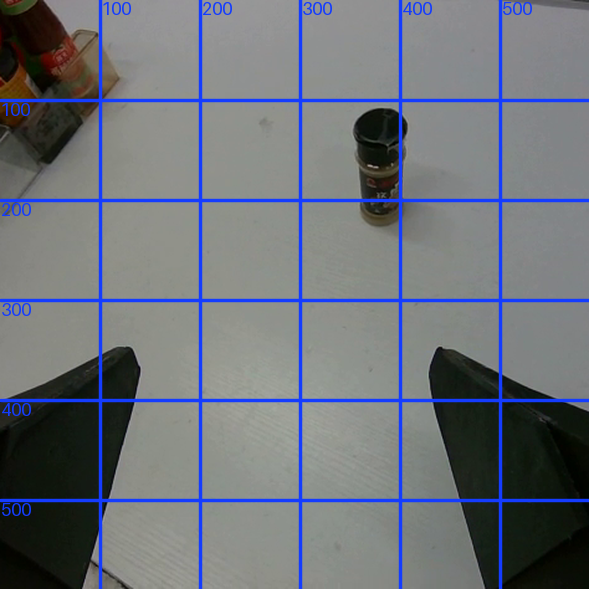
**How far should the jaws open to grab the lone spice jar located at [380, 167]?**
0.035 meters

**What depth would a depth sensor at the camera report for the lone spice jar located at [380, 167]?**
0.382 meters

